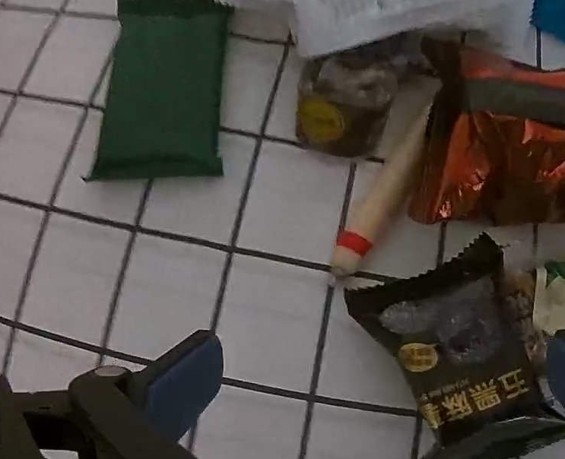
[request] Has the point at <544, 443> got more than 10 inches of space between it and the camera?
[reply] No.
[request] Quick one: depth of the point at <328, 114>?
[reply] 7.8 inches.
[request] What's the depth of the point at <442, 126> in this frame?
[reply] 7.5 inches.
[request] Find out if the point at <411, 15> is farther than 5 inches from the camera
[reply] Yes.
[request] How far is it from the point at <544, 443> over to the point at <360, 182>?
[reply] 4.7 inches.
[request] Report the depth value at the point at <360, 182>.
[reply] 8.6 inches.
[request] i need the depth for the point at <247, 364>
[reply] 7.7 inches.
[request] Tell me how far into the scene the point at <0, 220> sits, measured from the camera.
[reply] 8.4 inches.
